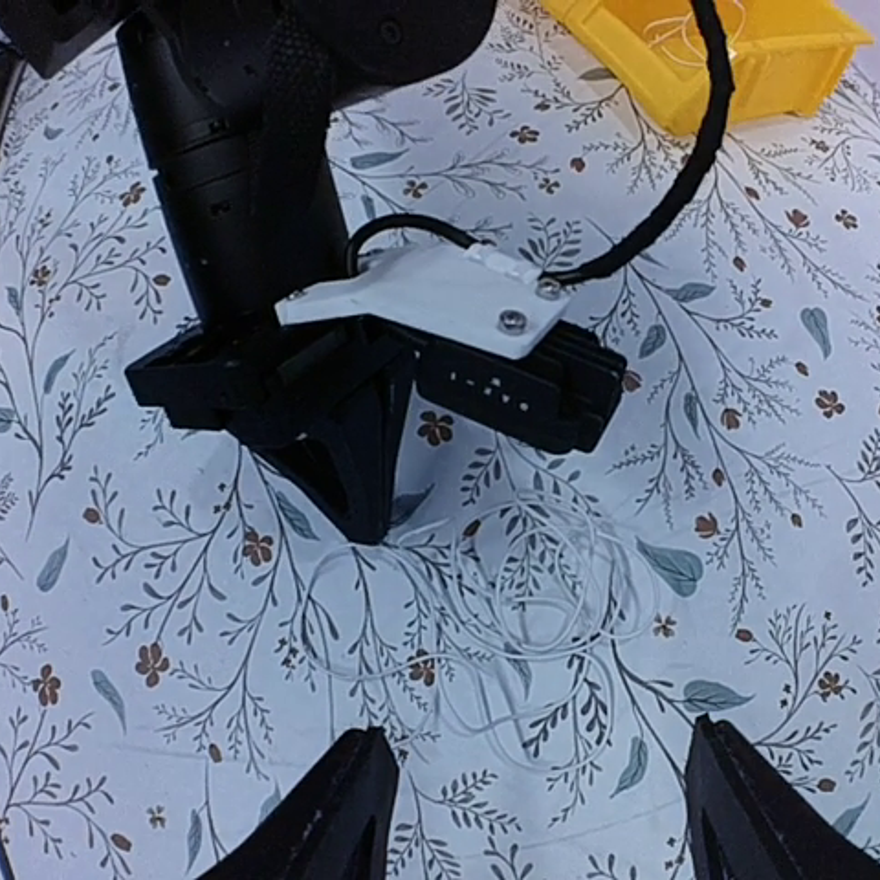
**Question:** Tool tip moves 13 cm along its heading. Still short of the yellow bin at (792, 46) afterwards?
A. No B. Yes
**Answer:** B. Yes

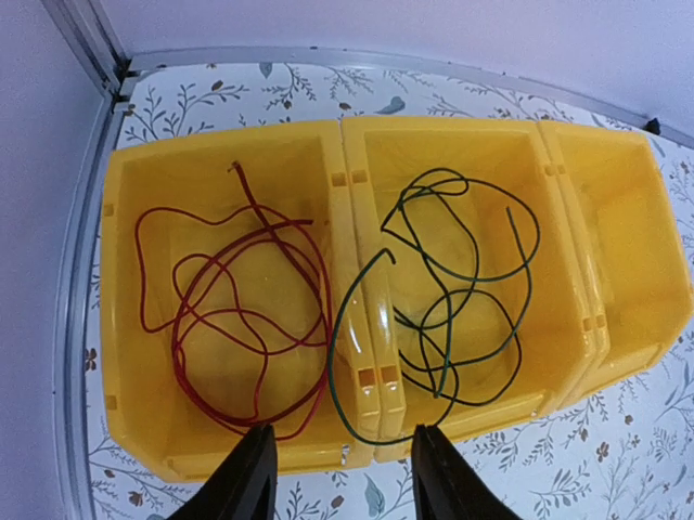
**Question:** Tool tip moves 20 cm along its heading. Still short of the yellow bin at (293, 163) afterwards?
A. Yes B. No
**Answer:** B. No

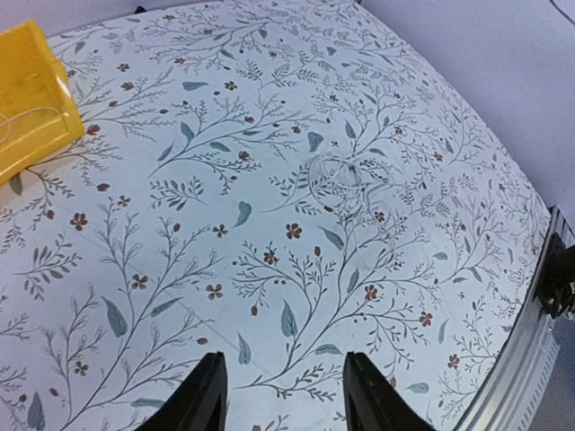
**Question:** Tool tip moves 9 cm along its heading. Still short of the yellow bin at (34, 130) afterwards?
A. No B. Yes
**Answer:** B. Yes

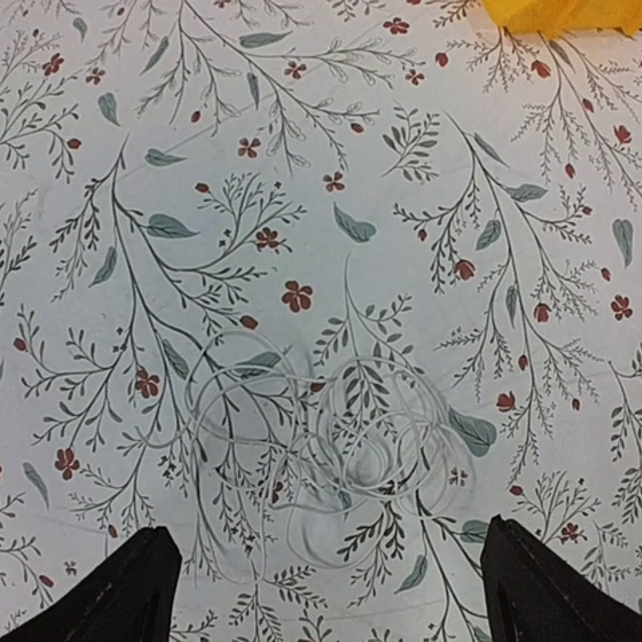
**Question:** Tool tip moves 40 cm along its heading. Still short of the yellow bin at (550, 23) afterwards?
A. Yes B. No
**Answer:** B. No

